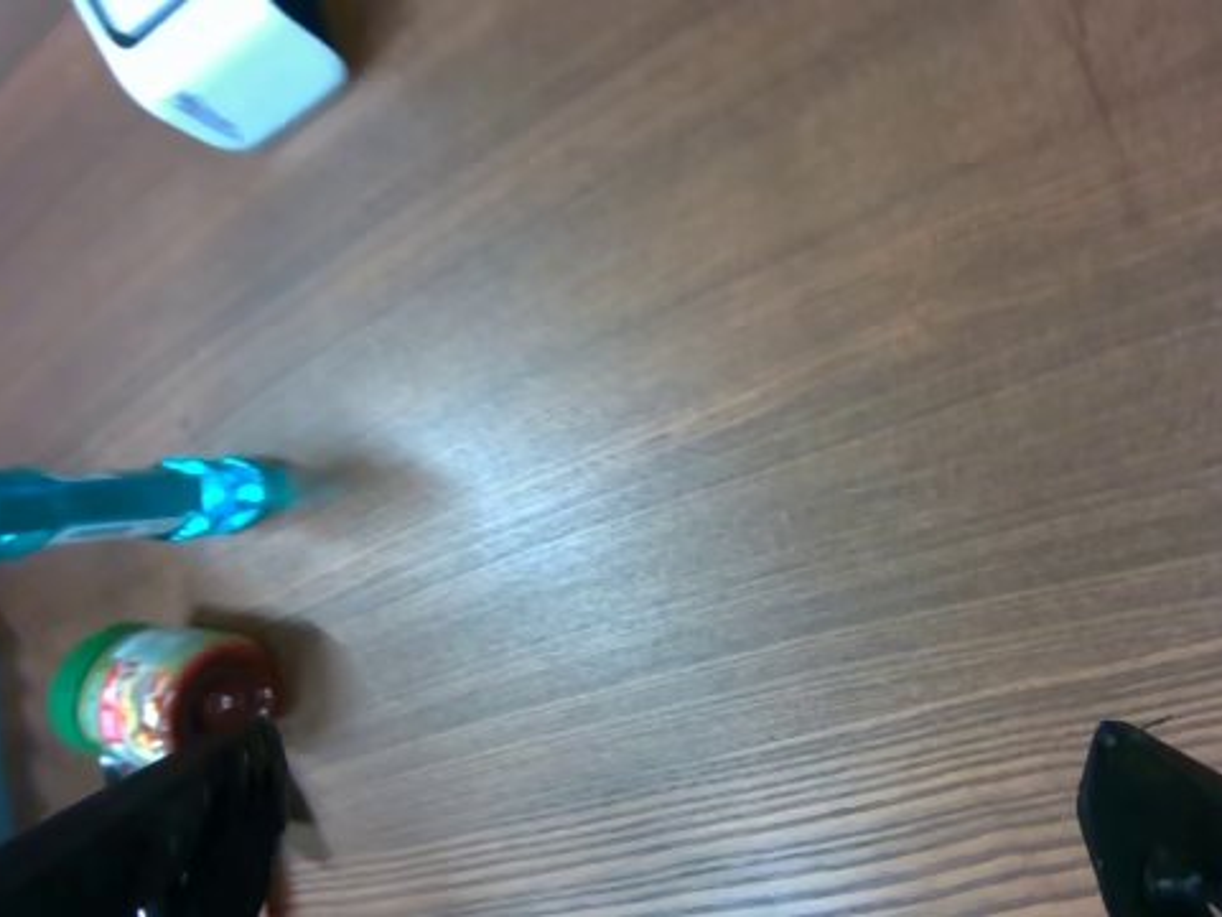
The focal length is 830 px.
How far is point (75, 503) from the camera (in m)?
0.339
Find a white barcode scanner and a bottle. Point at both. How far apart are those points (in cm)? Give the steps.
White barcode scanner: at (230, 64), depth ≈ 36.3 cm
Bottle: at (159, 686), depth ≈ 36.4 cm
Gap across the image ≈ 27.8 cm
Depth gap = 36.4 − 36.3 = 0.1 cm
Distance = √(gap across the image² + depth gap²) = √(27.8² + 0.1²) = 27.8 cm
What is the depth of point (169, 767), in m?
0.076
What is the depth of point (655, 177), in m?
0.328
